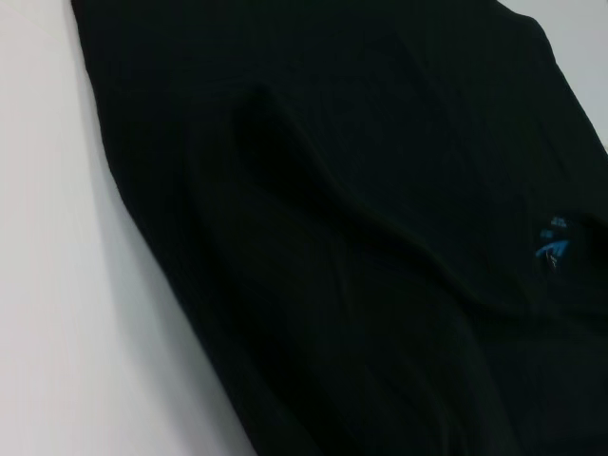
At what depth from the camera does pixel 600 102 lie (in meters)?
0.65

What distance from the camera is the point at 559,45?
0.66 m

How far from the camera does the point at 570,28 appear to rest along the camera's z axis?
72.1cm

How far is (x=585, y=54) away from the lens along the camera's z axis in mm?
709

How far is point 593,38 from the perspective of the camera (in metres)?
0.78

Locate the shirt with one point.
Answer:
(360, 190)

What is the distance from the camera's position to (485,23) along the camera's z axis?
526 millimetres

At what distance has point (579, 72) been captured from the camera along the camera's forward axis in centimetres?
65.0
